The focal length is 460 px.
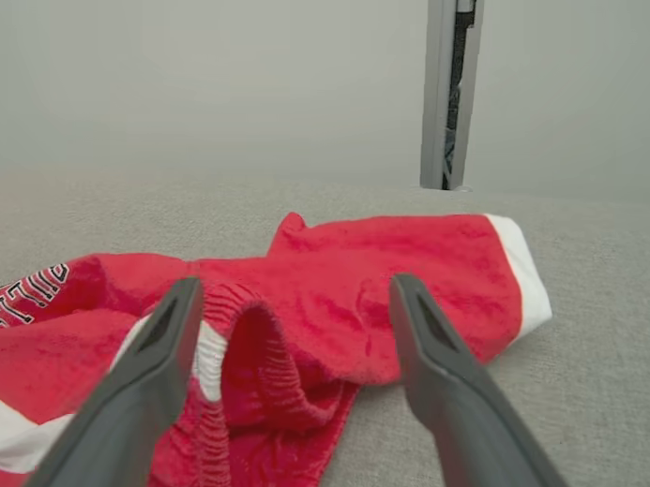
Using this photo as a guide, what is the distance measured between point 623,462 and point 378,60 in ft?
1.873

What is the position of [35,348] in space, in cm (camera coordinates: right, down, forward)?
(-14.5, 5.3, 22.5)

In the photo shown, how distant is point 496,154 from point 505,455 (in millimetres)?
675

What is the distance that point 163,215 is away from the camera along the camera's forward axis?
40.4cm

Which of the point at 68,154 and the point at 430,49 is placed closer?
the point at 430,49

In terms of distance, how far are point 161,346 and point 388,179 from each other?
26.81 inches

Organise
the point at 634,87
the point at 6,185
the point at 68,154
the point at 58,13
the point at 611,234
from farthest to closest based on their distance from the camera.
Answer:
1. the point at 68,154
2. the point at 58,13
3. the point at 634,87
4. the point at 6,185
5. the point at 611,234

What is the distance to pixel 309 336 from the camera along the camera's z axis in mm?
215

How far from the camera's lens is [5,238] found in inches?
15.25

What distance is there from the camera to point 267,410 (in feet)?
0.632

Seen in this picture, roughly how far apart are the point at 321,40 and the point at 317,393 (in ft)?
1.867

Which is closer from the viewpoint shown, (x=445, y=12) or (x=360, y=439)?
(x=360, y=439)

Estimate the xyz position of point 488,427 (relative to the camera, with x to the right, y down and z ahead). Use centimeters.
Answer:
(2.4, 2.7, 7.2)

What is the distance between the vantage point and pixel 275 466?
0.633 feet

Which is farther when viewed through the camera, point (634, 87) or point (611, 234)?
point (634, 87)

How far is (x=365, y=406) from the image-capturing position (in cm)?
22.6

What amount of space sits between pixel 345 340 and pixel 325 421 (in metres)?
0.035

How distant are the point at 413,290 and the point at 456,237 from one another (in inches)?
6.75

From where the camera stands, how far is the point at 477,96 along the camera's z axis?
0.649 meters

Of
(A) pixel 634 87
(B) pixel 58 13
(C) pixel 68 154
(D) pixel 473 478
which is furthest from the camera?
(C) pixel 68 154

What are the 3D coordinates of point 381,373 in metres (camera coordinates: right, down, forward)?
(0.025, 0.058, 0.215)

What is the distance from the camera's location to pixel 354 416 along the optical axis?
0.732ft

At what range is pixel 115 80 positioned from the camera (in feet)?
2.512
